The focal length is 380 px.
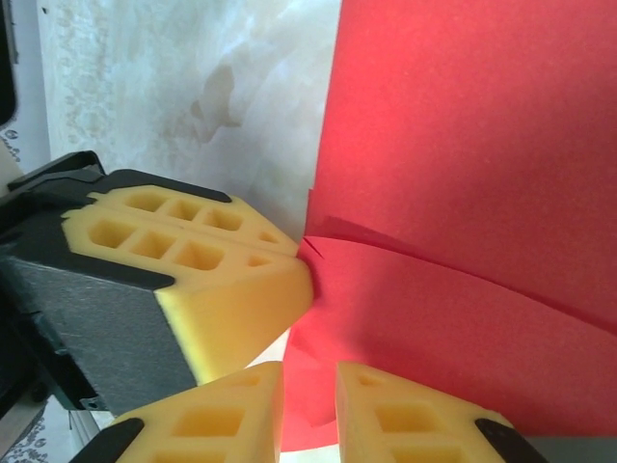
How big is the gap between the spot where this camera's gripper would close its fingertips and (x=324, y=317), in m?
0.018

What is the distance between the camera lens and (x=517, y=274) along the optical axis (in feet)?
0.227

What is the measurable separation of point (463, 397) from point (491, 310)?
0.069 ft

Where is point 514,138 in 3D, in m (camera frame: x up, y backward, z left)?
(0.018, -0.068, -0.037)

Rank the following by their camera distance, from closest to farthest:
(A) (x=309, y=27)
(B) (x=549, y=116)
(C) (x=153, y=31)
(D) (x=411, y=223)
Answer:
(B) (x=549, y=116) → (D) (x=411, y=223) → (A) (x=309, y=27) → (C) (x=153, y=31)

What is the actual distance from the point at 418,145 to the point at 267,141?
6.1cm

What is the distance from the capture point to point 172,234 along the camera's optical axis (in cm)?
9.6

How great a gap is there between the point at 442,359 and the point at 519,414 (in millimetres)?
17

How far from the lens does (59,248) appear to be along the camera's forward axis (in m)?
0.086

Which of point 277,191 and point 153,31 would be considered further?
point 153,31

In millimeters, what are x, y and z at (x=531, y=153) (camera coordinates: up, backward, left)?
(14, -66, -39)

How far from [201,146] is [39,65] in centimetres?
52.4

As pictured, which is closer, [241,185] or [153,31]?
[241,185]

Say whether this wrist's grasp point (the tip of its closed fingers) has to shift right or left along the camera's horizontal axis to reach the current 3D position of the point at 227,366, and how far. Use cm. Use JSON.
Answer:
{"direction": "left", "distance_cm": 2.0}

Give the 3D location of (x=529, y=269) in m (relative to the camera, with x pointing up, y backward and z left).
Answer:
(-0.006, -0.067, -0.040)

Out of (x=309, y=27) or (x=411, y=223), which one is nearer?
(x=411, y=223)

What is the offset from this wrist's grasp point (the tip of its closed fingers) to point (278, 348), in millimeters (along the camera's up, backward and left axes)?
(-4, -38, 11)

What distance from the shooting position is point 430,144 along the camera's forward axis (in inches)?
3.14

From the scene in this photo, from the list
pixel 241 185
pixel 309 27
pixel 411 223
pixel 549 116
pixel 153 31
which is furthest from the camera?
pixel 153 31

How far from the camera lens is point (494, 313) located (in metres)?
0.073

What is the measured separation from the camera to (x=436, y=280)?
81 millimetres

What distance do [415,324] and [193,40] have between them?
15.1cm

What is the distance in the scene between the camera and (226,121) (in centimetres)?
14.8

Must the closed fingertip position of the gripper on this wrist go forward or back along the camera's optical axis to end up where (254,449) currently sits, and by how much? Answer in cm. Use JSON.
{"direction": "back", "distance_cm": 3.8}

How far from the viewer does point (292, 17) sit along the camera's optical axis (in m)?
0.113

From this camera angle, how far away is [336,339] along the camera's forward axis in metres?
0.104

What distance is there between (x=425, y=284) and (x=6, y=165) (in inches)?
5.23
